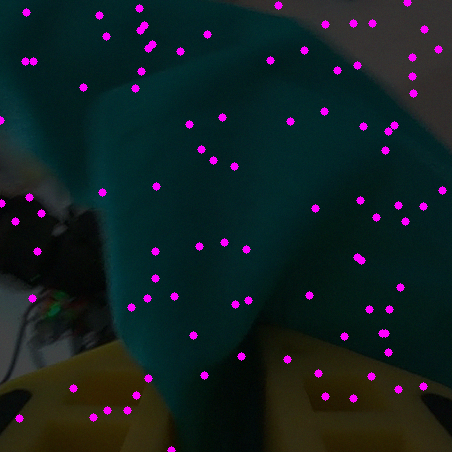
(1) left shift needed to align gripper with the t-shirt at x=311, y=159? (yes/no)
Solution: No.
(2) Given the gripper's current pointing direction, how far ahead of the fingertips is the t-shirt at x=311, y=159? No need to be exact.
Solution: Roughly 1 centimetre.
